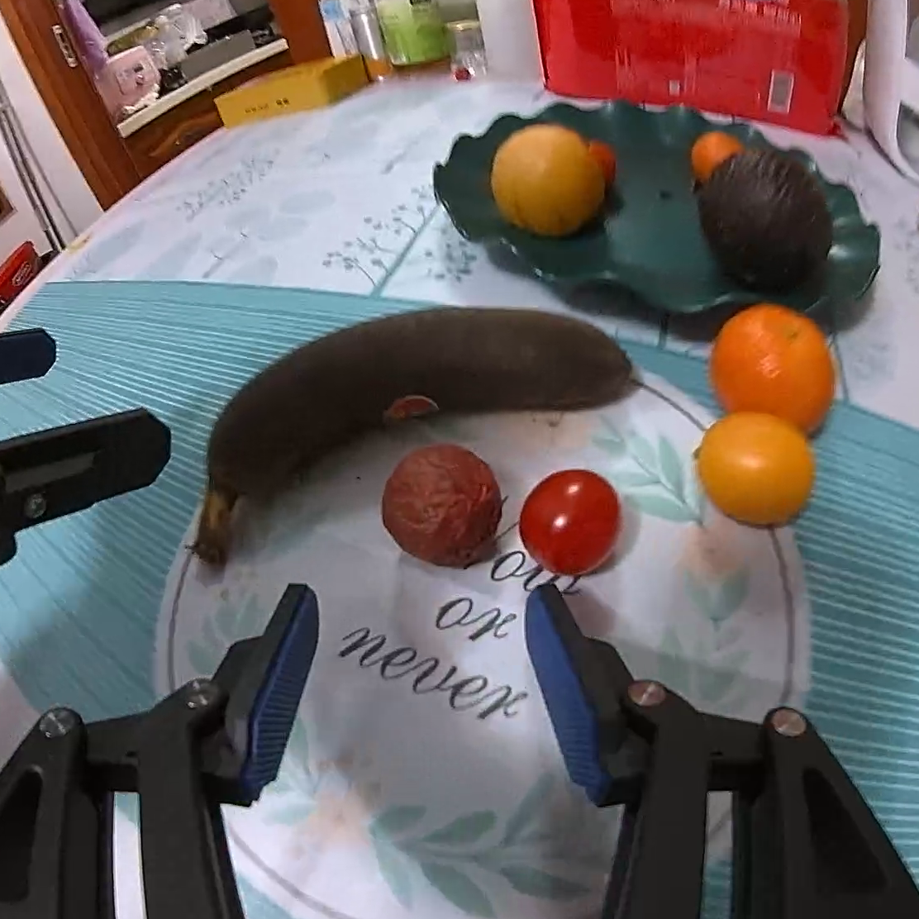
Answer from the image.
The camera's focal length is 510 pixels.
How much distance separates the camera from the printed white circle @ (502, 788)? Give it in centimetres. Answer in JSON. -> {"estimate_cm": 11}
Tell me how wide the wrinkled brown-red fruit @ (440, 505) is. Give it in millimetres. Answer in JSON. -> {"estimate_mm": 32}
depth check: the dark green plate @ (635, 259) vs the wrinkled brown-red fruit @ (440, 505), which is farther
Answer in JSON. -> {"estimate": "dark green plate"}
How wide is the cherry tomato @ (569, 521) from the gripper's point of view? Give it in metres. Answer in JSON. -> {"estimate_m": 0.03}
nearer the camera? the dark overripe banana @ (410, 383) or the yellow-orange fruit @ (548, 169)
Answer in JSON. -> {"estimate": "dark overripe banana"}
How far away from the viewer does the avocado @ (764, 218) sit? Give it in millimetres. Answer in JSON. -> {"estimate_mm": 140}
